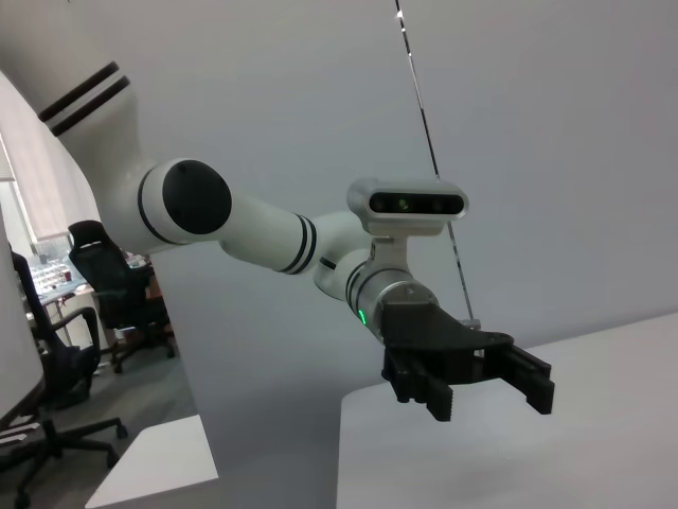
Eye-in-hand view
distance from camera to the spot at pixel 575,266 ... 877 mm
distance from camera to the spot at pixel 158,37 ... 820 mm
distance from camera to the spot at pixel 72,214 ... 5390 mm
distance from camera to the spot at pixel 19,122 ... 5213 mm
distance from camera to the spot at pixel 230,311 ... 903 mm
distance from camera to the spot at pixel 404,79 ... 824 mm
